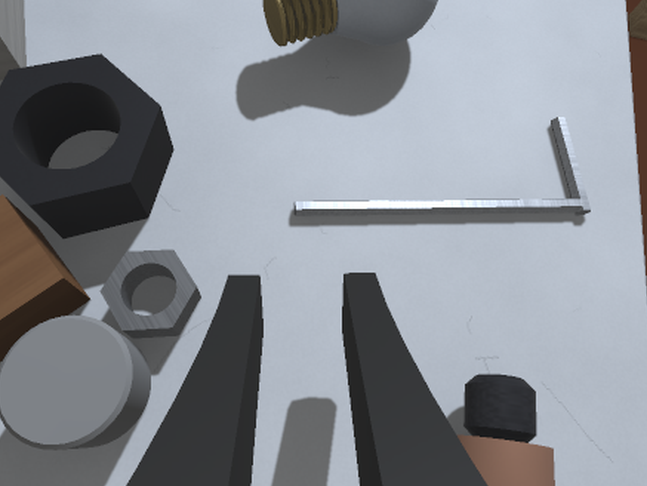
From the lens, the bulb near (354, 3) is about 0.138 m away.
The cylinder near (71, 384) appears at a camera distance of 0.096 m.
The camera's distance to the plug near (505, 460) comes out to 0.099 m.
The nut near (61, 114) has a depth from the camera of 0.129 m.
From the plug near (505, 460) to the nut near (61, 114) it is 0.135 m.
